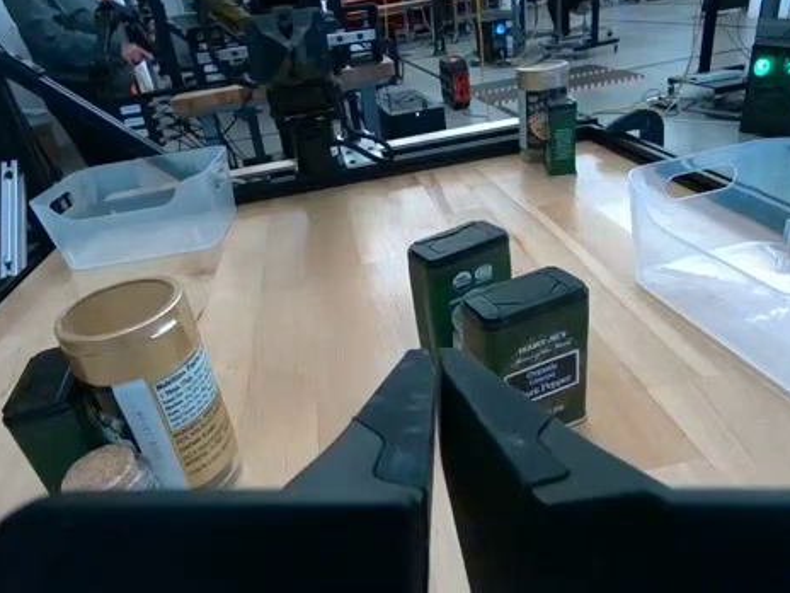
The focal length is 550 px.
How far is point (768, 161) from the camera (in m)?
0.43
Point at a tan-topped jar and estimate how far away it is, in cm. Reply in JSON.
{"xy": [126, 329], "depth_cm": 23.4}
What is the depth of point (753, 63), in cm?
301.0
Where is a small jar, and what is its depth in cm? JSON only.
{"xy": [108, 471], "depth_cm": 22.9}
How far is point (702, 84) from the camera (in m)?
3.64
